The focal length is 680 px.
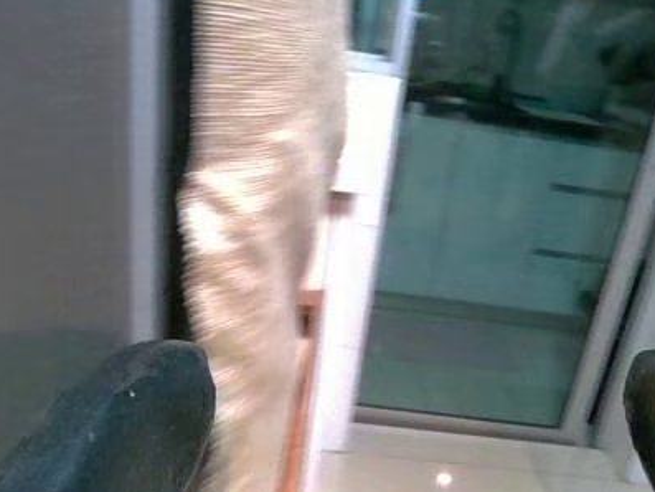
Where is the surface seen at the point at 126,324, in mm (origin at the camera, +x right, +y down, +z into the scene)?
(-70, 27, 234)

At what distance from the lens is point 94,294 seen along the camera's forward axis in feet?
0.766

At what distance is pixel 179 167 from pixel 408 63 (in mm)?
1050

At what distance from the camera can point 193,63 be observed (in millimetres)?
212

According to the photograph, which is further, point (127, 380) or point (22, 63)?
point (22, 63)

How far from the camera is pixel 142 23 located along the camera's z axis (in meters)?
0.207

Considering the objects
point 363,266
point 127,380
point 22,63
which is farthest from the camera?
point 363,266

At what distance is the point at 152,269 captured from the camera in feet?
0.747

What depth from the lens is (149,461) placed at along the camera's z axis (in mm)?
77

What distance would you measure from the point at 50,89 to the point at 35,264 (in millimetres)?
59

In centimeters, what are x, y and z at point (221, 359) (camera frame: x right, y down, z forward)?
(-3.9, 4.2, 24.4)

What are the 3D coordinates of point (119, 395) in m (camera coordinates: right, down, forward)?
(-0.023, 0.017, 0.074)

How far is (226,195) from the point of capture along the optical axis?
22.9 centimetres

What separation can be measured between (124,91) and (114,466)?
0.545ft

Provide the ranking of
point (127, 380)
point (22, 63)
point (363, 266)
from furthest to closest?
point (363, 266) > point (22, 63) > point (127, 380)

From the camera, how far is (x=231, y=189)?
0.231 m

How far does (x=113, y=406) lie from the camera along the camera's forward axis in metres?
0.072

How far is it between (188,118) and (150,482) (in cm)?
15.7

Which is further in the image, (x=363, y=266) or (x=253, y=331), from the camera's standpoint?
(x=363, y=266)

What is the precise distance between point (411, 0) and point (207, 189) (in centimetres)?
105.3

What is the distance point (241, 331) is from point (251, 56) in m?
0.096

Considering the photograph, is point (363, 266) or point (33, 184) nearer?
point (33, 184)

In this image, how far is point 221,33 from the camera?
0.214 metres
